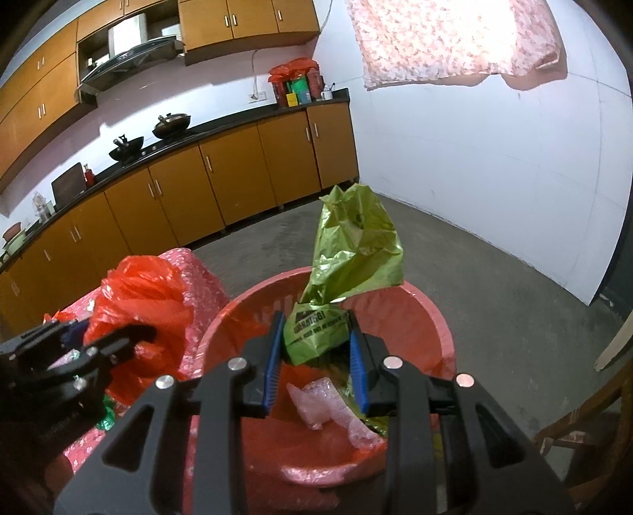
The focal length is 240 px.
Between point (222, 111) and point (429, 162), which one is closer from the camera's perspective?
point (429, 162)

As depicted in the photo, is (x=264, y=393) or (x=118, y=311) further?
(x=118, y=311)

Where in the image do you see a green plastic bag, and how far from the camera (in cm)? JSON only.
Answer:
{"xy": [352, 254], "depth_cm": 9.8}

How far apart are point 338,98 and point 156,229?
5.393 feet

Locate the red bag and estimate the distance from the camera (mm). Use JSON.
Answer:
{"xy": [139, 309], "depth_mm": 106}

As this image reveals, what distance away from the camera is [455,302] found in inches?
32.04

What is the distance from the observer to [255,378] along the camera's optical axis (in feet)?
0.238

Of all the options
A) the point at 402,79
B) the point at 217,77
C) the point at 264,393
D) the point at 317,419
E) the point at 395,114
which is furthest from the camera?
the point at 217,77

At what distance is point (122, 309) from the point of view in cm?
9.9

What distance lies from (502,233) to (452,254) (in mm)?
305

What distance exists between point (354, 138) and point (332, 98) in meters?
0.398

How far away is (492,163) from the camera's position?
2.783 feet

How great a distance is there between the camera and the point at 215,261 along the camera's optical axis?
4.689 feet

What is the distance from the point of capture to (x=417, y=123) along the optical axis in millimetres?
1147

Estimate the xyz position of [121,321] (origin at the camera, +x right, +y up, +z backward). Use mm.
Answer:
(-105, -35, -98)

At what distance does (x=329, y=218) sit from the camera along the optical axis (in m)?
0.106

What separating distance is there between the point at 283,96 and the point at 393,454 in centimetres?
225.0

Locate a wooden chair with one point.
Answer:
(586,428)

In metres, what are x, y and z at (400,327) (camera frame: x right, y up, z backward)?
(0.113, -0.093, -0.301)

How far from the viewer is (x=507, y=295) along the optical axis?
2.475 feet
